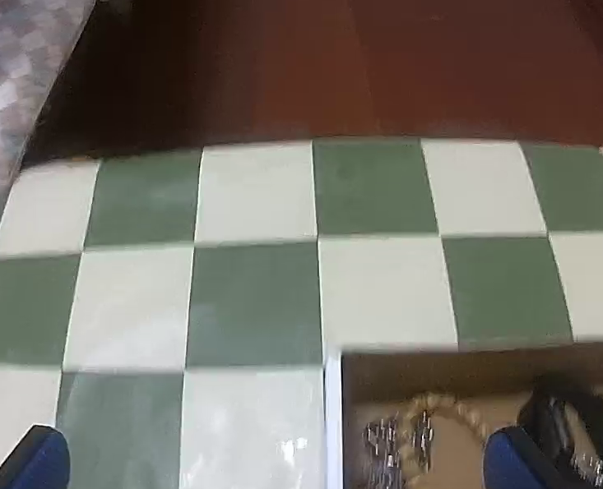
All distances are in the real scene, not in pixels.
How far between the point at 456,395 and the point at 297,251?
124 mm

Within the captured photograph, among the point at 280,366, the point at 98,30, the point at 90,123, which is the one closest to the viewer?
the point at 280,366

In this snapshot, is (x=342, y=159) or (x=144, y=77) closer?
(x=342, y=159)

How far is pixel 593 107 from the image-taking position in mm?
999

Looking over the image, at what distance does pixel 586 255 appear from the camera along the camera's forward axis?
0.294 m

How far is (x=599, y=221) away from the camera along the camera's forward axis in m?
0.307

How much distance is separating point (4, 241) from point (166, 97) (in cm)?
77.4

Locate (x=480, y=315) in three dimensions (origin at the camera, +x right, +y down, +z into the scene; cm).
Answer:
(10.3, 3.9, 27.5)

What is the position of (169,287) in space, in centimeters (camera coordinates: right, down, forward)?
(-7.7, 2.5, 29.0)

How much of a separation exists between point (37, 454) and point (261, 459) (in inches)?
6.53

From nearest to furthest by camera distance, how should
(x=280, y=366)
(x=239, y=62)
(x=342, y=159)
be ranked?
(x=280, y=366)
(x=342, y=159)
(x=239, y=62)

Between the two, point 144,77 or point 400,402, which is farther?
point 144,77

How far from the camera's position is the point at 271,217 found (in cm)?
31.3

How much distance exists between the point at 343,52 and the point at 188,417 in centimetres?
99.3

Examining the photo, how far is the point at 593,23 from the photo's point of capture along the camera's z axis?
1.184 m

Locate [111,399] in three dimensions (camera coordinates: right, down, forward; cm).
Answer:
(-10.5, 8.4, 25.5)

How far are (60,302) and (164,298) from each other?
69 millimetres

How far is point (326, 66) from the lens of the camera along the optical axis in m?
1.051

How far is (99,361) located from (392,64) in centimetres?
96.7

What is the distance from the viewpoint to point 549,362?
0.211 m

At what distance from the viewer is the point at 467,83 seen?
1.023m

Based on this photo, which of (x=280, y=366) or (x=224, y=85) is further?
(x=224, y=85)

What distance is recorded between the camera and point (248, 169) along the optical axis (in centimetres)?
33.3
